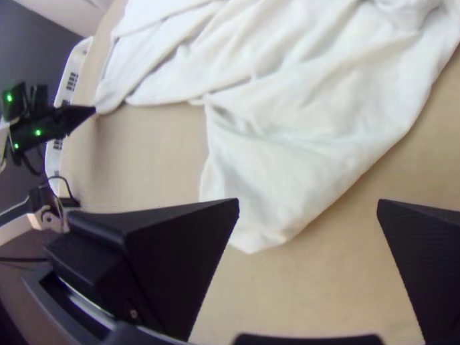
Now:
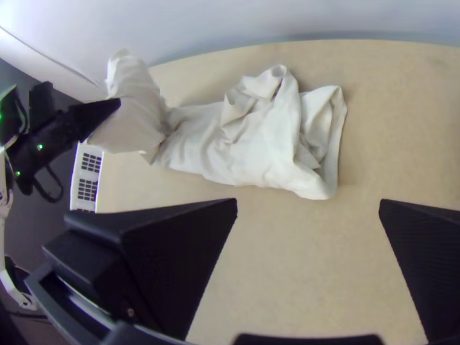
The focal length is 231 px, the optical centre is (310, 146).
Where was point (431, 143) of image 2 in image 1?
out of view
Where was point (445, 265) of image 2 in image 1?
on the gripper
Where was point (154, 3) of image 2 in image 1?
out of view
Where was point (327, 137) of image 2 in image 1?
out of view
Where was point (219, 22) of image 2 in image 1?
out of view
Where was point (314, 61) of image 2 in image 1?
out of view
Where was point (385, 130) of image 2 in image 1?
out of view
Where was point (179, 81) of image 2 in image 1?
out of view
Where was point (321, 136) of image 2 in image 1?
out of view
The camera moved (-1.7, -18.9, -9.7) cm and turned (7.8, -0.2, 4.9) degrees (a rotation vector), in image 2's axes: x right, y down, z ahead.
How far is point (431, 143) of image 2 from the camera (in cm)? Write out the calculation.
Match in image 1: out of view, so can't triangulate
Depth by eye: about 29.6 cm
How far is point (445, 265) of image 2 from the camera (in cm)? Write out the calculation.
Match in image 1: it moves with the camera, so can't triangulate
Depth by eye: about 5.5 cm
